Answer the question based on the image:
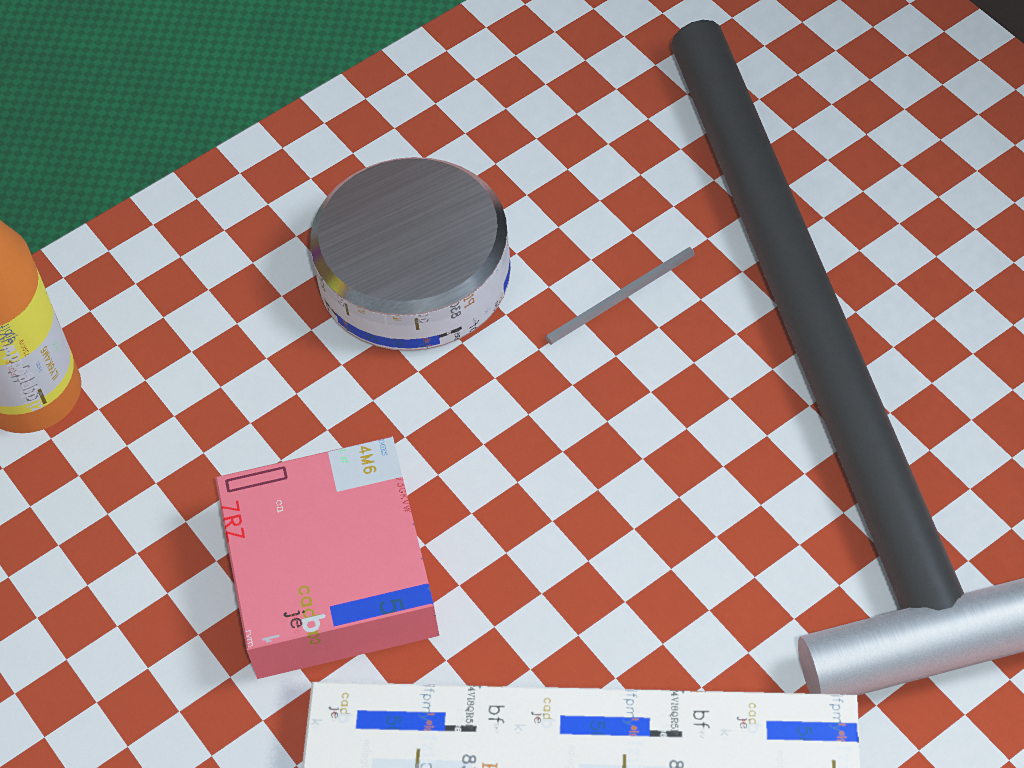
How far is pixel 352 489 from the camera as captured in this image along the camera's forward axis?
822mm

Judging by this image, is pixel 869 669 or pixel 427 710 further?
pixel 869 669

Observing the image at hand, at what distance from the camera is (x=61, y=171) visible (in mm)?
2130

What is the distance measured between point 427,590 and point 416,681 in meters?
0.038

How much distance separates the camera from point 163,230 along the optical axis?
3.066 feet

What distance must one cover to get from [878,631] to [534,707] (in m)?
0.234

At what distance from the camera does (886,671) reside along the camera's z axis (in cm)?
77.4

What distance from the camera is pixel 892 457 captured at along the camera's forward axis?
32.28 inches

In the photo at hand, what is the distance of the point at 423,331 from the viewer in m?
0.874

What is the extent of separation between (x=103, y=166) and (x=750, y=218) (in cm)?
135.0

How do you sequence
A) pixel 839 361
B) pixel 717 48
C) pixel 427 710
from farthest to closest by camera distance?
pixel 717 48 > pixel 839 361 > pixel 427 710

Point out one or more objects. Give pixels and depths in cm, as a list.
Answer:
- can (411, 253): 87.6 cm

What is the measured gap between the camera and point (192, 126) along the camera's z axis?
7.067 ft

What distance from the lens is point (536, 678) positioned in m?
0.802

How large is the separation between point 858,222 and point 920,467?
128 mm

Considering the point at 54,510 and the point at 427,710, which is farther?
the point at 54,510

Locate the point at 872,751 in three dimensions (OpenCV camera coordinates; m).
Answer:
(0.136, 0.139, 0.778)

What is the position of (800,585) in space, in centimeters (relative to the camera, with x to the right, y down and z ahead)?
(11.4, 8.0, 81.8)
